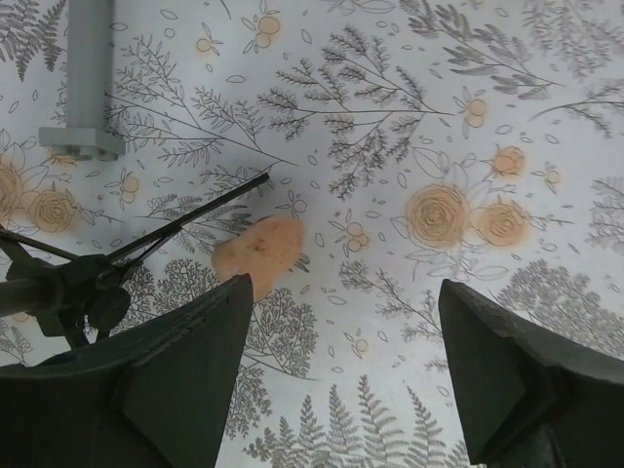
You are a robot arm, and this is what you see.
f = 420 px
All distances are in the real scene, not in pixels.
Next, the distance between the spot at (504, 375) and the spot at (377, 314).
=> 17.5 cm
If I'm looking through this camera, how far away is the spot at (545, 220)?
=> 24.9 cm
Tell me which of the spot at (377, 314) and the spot at (504, 375) is more distant from the lens.
=> the spot at (377, 314)
